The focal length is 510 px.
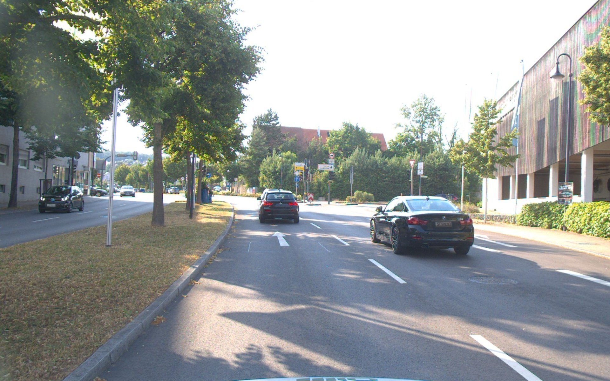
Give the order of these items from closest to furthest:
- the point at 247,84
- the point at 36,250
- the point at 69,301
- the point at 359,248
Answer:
the point at 69,301 → the point at 36,250 → the point at 359,248 → the point at 247,84

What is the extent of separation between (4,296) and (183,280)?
8.09 ft

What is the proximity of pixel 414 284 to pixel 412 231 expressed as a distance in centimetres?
326

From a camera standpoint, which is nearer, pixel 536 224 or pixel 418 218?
pixel 418 218

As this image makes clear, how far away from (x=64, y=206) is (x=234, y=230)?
14567mm

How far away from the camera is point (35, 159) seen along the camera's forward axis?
36.3 m

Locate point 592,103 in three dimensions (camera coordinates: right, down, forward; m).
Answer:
(6.70, -1.91, 12.17)

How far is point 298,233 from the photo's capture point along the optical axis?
17946 millimetres

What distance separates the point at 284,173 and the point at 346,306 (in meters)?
73.0

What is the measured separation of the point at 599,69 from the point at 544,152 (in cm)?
1775

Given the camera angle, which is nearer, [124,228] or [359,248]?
[359,248]

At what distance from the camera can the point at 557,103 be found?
83.2 ft

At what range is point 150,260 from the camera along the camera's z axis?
387 inches

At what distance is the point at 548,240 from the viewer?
1602 cm

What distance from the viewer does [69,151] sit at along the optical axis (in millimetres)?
42111

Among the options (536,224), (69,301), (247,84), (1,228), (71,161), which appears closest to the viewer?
(69,301)

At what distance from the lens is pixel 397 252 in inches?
503

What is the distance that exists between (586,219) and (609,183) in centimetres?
1603

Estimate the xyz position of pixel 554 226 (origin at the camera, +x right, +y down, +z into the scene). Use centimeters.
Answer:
(1020, 157, 2142)

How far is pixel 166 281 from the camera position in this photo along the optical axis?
777cm

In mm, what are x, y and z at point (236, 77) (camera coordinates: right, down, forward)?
(-2262, -3231, 15768)

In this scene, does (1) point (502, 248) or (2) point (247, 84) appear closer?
(1) point (502, 248)

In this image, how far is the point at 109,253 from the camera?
10641 mm
